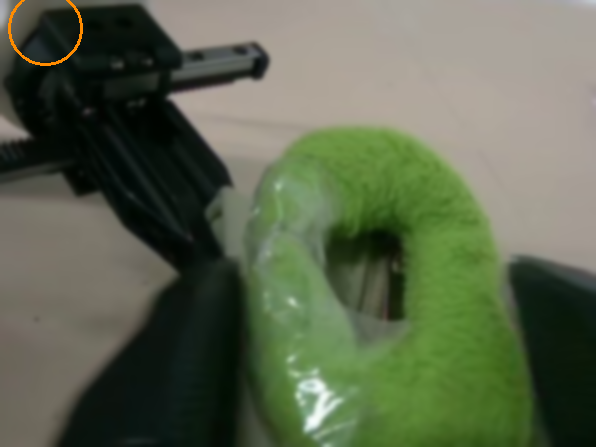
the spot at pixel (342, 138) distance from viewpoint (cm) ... 10.9
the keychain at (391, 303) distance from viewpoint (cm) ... 10.1
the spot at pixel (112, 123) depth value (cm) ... 17.7
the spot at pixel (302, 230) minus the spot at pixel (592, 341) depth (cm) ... 2.3
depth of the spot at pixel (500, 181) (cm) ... 42.1
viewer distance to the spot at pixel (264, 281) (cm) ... 8.7
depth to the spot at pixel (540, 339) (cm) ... 8.4
